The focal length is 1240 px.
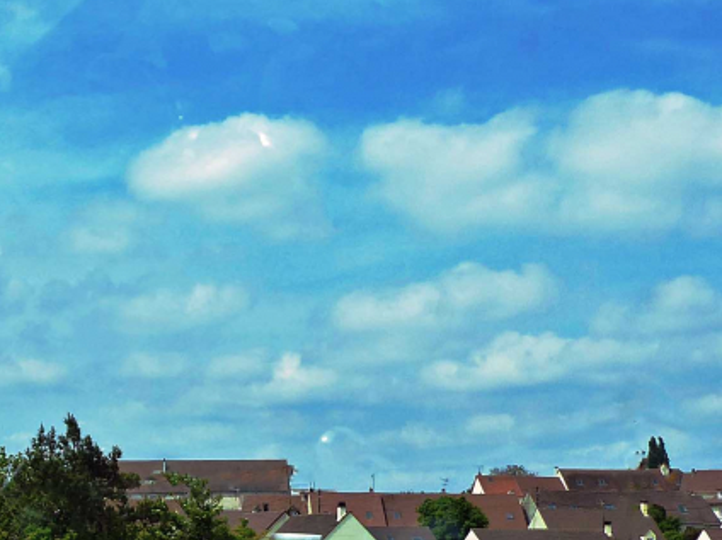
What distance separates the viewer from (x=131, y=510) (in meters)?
28.0

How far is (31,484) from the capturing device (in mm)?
27638

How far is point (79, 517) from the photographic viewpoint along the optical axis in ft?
88.0

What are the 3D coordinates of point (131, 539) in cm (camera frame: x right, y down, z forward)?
(-498, 585, 2667)

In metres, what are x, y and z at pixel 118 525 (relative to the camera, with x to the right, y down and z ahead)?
(-5.33, 5.61, 26.92)

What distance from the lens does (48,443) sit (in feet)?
95.0

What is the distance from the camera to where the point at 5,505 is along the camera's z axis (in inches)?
1332

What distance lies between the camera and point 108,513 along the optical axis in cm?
2712

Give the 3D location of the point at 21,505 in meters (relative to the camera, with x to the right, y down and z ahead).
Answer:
(-7.81, 5.41, 28.07)

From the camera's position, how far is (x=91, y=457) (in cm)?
2841

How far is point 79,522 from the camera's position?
2677 cm

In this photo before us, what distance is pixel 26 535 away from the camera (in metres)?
26.3
